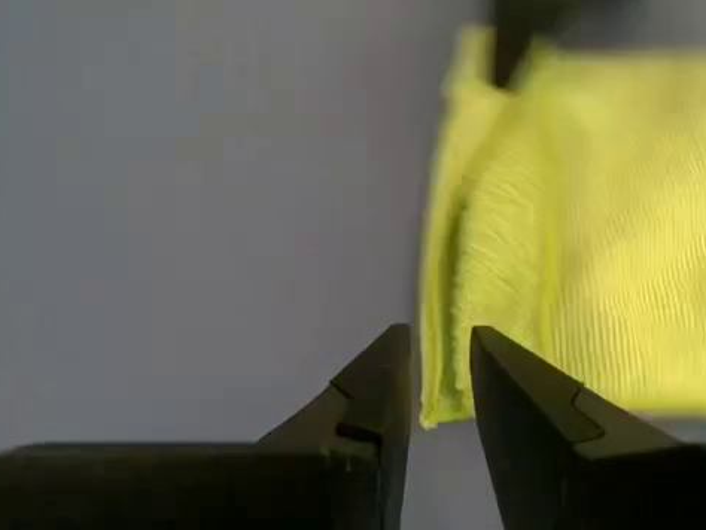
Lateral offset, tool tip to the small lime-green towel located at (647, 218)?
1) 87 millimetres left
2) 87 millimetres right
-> 2) 87 millimetres right
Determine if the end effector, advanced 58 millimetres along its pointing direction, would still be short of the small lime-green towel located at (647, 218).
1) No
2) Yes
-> 2) Yes
